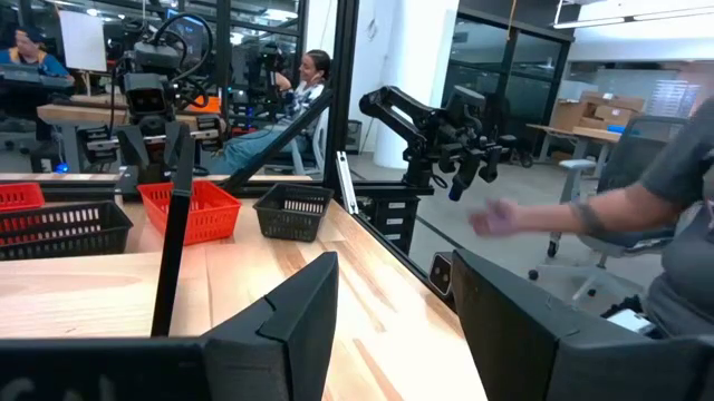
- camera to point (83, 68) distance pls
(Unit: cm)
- Relative to the camera, point (83, 68) sits at a depth of 175.6 cm.
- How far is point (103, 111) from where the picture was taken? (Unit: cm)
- From the lens, point (103, 111) is about 169.4 cm away.
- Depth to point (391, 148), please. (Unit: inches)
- Point (391, 148) has a depth from the camera of 181.1 in.
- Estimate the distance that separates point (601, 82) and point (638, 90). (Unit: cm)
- The direct distance between point (601, 82) and point (638, 90) works out to 42.0 cm.
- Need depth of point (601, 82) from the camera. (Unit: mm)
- The estimated depth of point (601, 82) from the camera is 4537 mm.
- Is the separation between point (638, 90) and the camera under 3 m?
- no
